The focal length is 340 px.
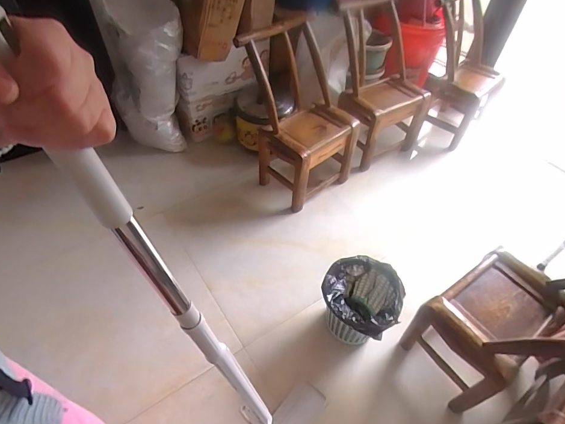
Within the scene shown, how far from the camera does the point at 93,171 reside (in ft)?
0.881

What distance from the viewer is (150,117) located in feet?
5.481

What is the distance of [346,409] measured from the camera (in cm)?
107.6

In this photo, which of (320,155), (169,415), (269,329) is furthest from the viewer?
(320,155)

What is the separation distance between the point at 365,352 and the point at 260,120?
1117 mm

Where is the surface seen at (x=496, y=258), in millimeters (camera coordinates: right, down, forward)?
(674, 144, 1070)

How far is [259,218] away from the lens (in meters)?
1.614

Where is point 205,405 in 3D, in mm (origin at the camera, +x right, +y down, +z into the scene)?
(-244, 613, 1080)

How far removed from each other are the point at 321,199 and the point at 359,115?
440 mm

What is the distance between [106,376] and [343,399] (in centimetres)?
79.8

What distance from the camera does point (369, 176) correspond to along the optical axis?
5.629 ft

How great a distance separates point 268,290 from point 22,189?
1123mm

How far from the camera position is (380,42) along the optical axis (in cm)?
170.5

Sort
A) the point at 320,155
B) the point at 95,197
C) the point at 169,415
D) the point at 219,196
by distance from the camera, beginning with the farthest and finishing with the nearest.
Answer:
the point at 219,196
the point at 320,155
the point at 169,415
the point at 95,197

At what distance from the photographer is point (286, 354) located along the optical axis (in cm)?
120.9

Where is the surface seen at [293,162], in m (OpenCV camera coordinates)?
(0.049, -0.209, 1.473)

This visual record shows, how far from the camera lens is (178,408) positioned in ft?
3.545

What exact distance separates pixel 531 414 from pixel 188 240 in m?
1.295

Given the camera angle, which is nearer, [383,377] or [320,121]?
[383,377]

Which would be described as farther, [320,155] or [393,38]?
[393,38]

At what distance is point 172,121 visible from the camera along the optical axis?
1.759 metres

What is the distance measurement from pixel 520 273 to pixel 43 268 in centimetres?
174.0
